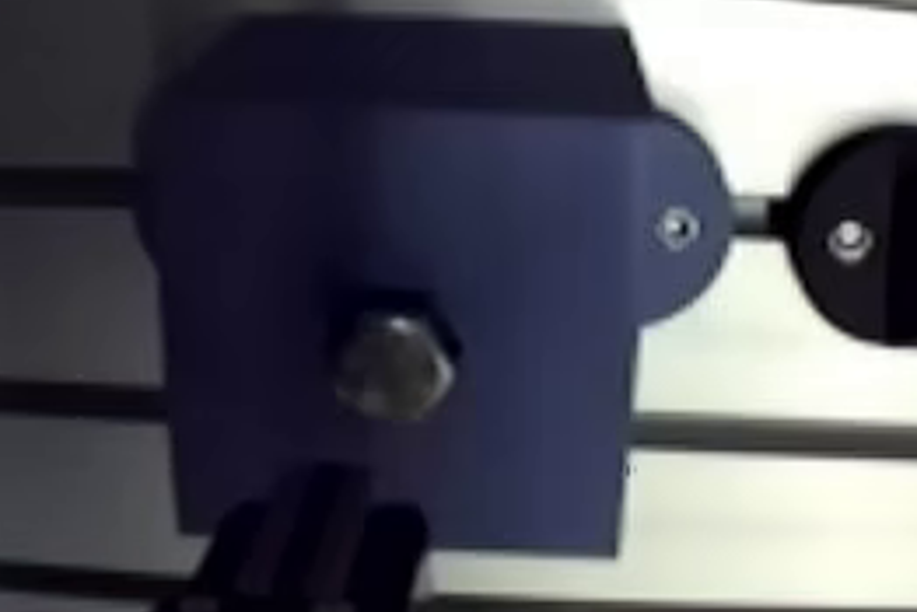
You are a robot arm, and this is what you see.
Q1. At what distance from the camera does the small metallic bolt @ x=397, y=368 appear?
A1. 197 millimetres.

Q2. How wide should I open the fingers to get around the small metallic bolt @ x=397, y=368?
A2. 17 millimetres.

